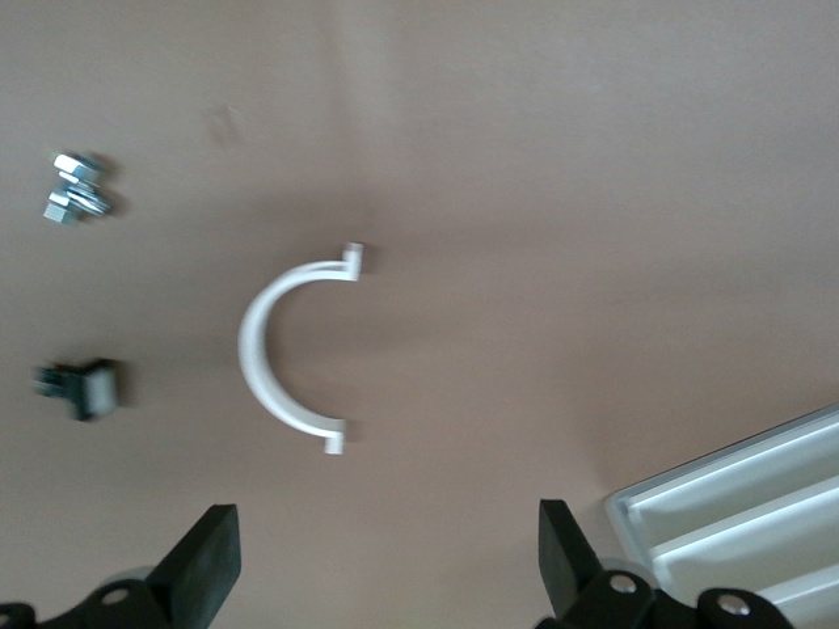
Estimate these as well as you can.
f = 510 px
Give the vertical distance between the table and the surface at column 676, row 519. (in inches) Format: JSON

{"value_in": 1.1}

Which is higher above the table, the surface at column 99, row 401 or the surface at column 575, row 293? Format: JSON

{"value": "surface at column 99, row 401"}

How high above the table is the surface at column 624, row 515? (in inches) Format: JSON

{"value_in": 1.1}

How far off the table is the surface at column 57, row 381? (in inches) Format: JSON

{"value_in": 0.7}

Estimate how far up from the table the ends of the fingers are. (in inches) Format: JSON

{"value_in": 11.5}

